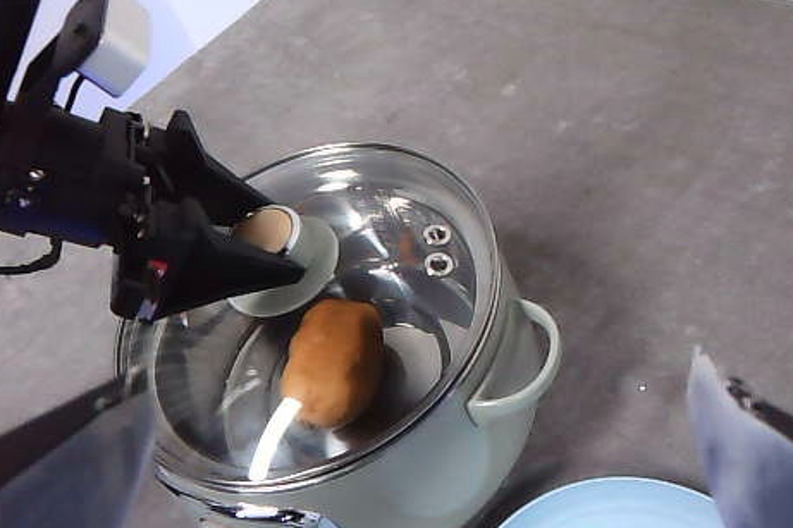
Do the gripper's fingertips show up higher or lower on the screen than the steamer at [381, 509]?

Higher

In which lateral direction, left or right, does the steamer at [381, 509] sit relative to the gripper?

Left

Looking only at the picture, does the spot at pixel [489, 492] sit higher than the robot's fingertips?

No

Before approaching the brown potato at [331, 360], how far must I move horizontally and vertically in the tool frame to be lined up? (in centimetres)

Left by 5.8 cm, down by 16.7 cm

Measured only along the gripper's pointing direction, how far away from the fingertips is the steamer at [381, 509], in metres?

0.220 m

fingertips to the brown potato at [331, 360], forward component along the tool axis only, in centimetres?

29.8 cm

